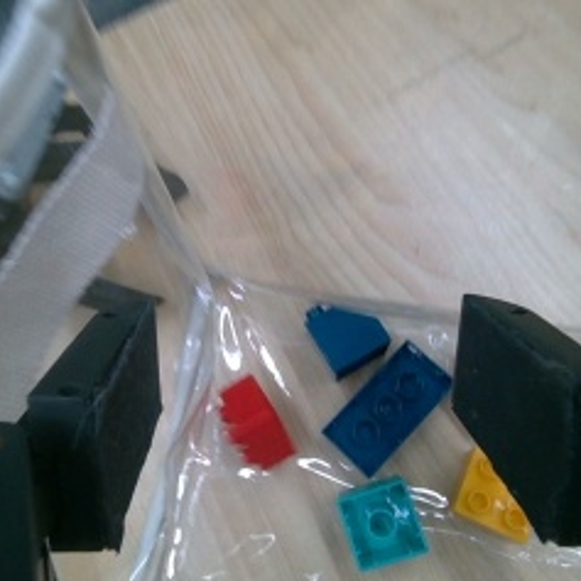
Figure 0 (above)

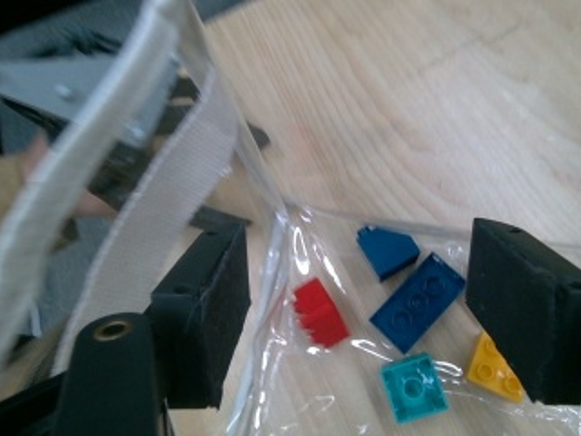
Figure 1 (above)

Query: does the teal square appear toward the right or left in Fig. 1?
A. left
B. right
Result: B
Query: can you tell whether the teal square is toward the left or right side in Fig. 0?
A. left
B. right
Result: B
